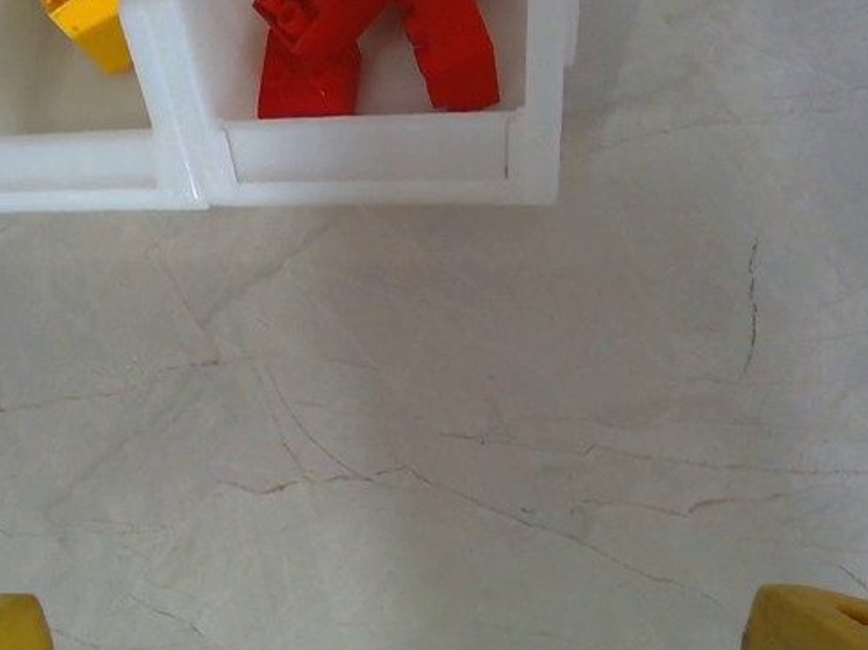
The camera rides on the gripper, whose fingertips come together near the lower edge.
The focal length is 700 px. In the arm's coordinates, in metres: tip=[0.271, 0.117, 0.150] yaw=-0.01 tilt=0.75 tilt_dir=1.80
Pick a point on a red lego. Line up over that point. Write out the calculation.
Red lego: at (303, 86)
Spot straight below the gripper: (486, 585)
Offset right in the image: about -0.055 m
Offset up in the image: about 0.171 m
Image right, in the arm's axes = (cos(yaw), sin(yaw)) = (cos(-0.01), sin(-0.01)) = (1.000, -0.010)
Image up, in the arm's axes = (-sin(yaw), cos(yaw)) = (0.010, 1.000)
Move = offset right * image right + offset up * image up = -0.055 * (1.000, -0.010) + 0.171 * (0.010, 1.000) = (-0.053, 0.172) m
Target = tip + move = (0.271, 0.117) + (-0.053, 0.172) = (0.218, 0.289) m
Distance to move = sqrt((-0.053)^2 + 0.172^2) = 0.180 m
Lined up to begin with (within 0.02 m)? 0.180 >= 0.02, so no
